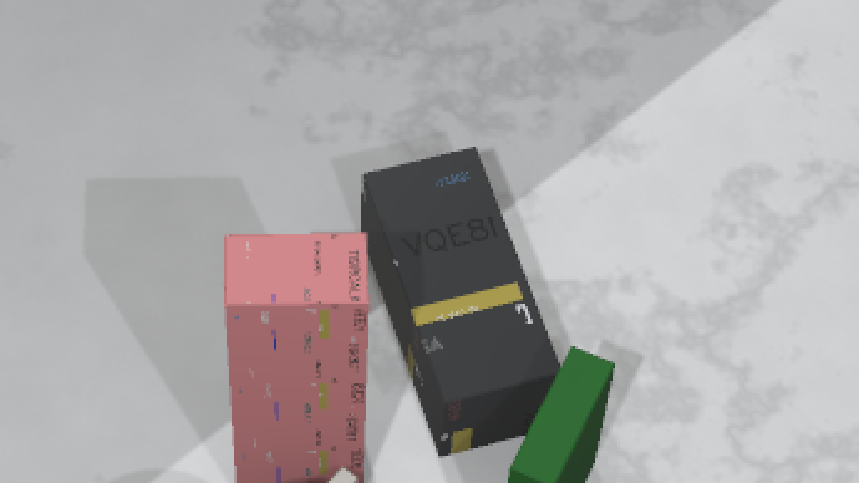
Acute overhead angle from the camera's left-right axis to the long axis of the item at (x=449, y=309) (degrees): 73 degrees
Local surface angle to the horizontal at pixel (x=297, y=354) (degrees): 90 degrees
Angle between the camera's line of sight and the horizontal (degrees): 58 degrees
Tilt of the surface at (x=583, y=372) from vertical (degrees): 90 degrees
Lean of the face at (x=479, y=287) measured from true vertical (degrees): 90 degrees
